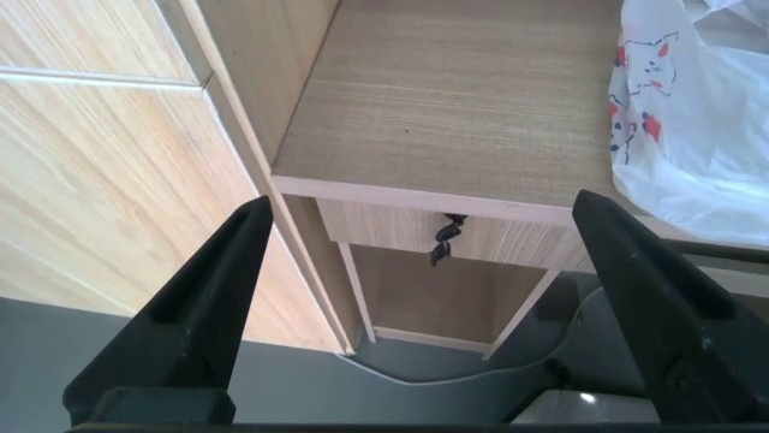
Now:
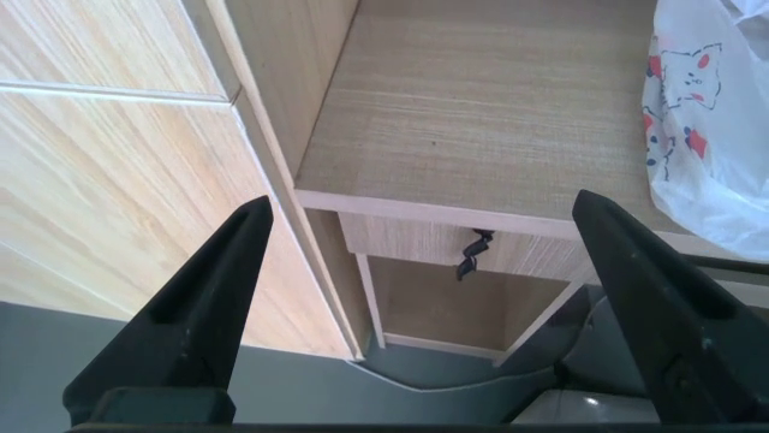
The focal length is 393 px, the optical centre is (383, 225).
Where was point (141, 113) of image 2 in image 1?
[118, 98]
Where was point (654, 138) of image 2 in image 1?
[618, 125]
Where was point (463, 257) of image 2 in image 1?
[436, 243]
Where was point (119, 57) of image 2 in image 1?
[93, 42]
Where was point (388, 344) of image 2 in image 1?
[378, 338]
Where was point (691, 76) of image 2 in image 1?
[652, 64]
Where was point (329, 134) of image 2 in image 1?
[307, 122]
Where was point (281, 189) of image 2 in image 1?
[258, 174]
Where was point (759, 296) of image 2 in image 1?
[727, 281]
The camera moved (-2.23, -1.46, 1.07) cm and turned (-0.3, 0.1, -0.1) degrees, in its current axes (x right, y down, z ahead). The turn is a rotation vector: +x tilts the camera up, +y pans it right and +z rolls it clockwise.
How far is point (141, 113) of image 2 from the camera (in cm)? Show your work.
Match in image 1: (118, 98)
Lens distortion: small
With the camera's turn undone = (118, 98) rotated by (0.3, -0.1, 0.1) degrees = (117, 95)
Shift in x = 117 - 141 = -24 px
Pixels from centre = 117 - 383 = -266 px
Depth = (focal length · move right - pixels from centre · move ahead) / shift = (393 · (-2.23) - (-266) · 1.07) / (-24) = (-876.39 - (-284.62)) / (-24) = -591.77 / (-24) = 24.7 cm
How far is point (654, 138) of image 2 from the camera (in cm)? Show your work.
Match in image 1: (618, 125)
Lens distortion: small
With the camera's turn undone = (618, 125) rotated by (0.3, -0.1, 0.1) degrees = (618, 123)
Shift in x = 618 - 654 = -36 px
Pixels from centre = 618 - 383 = 235 px
Depth = (focal length · move right - pixels from centre · move ahead) / shift = (393 · (-2.23) - 235 · 1.07) / (-36) = (-876.39 - 251.45) / (-36) = -1127.84 / (-36) = 31.3 cm
